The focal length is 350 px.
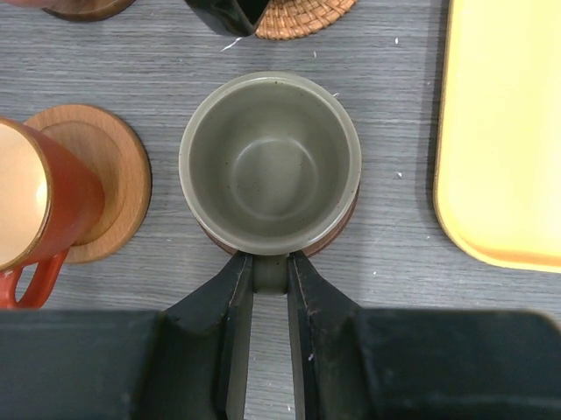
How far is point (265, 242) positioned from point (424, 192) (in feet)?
0.32

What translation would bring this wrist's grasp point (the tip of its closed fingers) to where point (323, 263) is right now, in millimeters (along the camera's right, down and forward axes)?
(27, 8, 32)

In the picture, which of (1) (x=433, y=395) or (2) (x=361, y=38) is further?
(2) (x=361, y=38)

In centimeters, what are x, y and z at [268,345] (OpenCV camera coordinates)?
(-0.4, 7.0, 18.4)

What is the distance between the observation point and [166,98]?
0.19m

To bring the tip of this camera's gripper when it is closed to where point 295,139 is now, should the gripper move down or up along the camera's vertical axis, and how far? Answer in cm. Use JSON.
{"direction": "up", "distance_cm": 5.1}

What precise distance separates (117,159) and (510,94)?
20.7cm

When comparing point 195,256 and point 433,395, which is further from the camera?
point 195,256

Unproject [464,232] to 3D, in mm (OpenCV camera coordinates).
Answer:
(93, 9, 170)

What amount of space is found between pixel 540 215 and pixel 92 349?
202mm

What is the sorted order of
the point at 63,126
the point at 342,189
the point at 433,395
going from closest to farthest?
the point at 433,395
the point at 342,189
the point at 63,126

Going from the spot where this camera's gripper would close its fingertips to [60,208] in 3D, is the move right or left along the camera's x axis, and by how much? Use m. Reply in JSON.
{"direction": "left", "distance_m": 0.085}

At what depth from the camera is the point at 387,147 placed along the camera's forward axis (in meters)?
0.18

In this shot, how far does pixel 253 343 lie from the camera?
18.5cm

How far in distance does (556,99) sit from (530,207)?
0.06m

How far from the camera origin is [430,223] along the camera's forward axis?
0.18 metres

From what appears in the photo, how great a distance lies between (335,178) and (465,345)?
0.11 m

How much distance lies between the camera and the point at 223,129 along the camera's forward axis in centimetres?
14.0

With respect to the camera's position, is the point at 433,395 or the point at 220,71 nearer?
the point at 433,395

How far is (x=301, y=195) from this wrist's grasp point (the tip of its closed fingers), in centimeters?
3.0

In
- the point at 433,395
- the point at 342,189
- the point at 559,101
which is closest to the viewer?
the point at 433,395

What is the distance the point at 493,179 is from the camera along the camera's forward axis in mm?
170

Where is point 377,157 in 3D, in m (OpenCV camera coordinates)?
(0.053, -0.029, 0.179)

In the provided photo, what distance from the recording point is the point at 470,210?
171 mm

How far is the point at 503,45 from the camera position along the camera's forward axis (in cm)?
17.0

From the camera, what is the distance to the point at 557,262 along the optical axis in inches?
6.35

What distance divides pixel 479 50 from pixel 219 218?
155mm
